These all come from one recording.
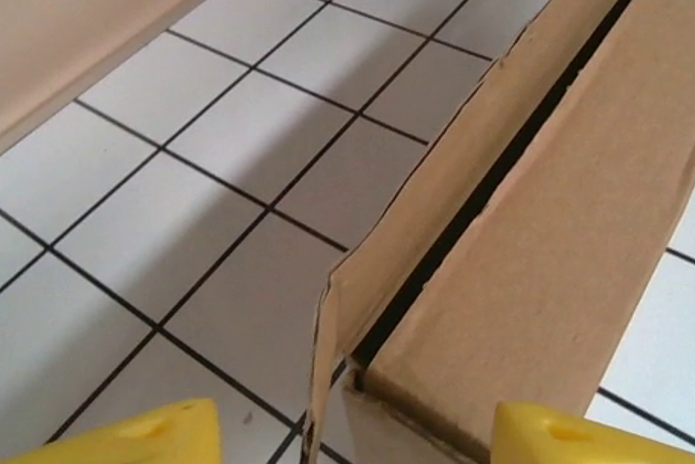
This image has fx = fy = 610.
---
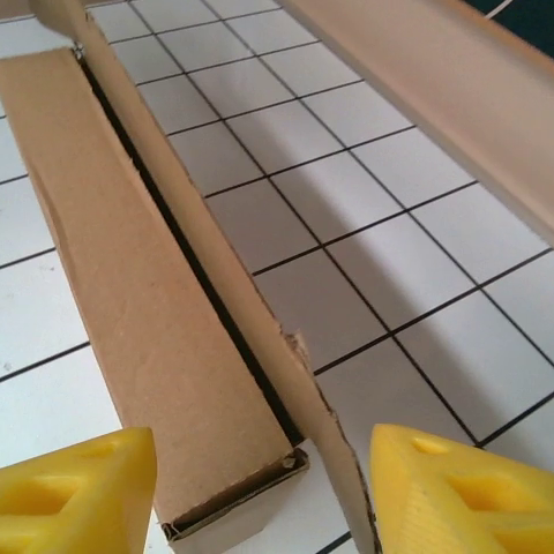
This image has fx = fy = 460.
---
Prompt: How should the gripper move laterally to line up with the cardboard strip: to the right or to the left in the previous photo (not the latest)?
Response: right

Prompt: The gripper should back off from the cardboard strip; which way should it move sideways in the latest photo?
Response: right

